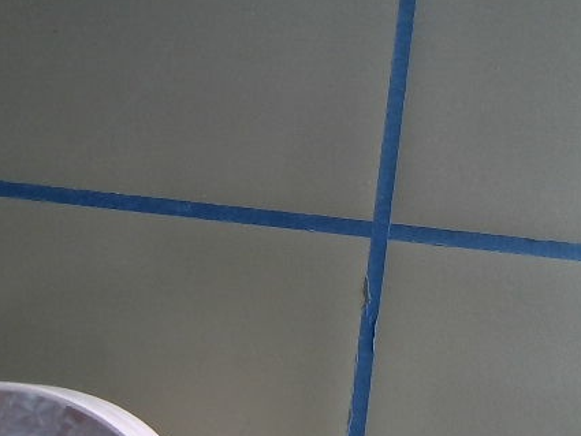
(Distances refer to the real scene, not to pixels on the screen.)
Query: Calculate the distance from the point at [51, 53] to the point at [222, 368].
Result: 22.5 cm
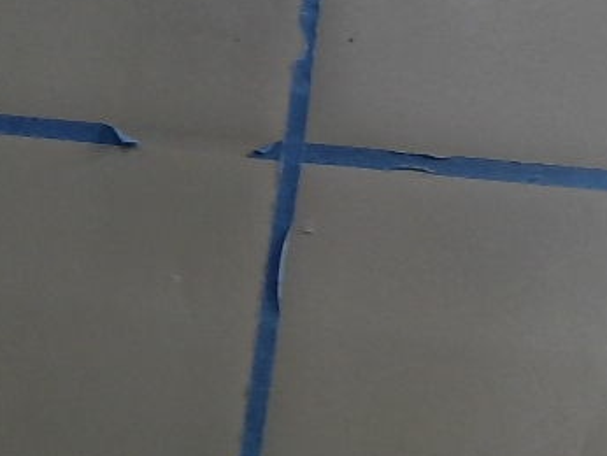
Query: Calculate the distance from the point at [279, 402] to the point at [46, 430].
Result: 10.5 cm
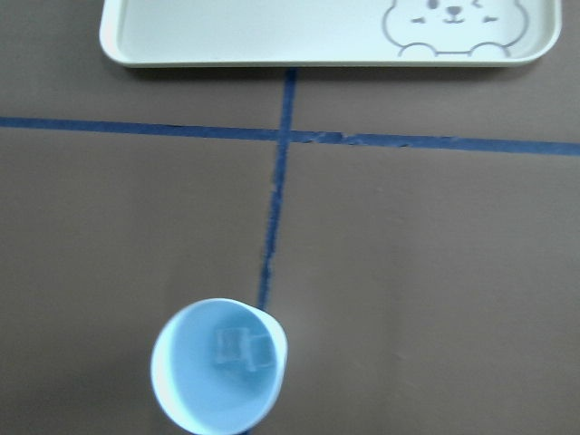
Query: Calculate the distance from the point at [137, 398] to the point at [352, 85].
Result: 31.3 cm
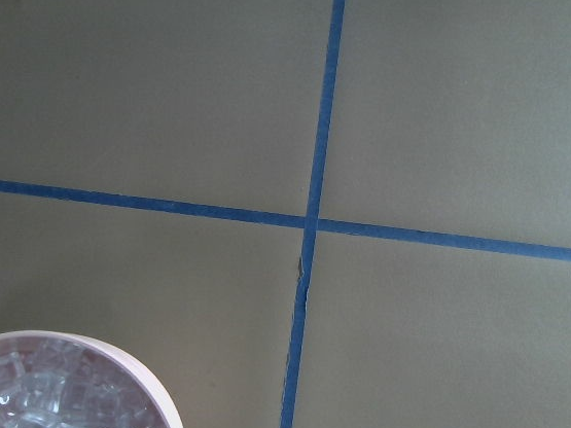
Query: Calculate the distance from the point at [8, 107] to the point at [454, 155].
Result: 38.7 cm
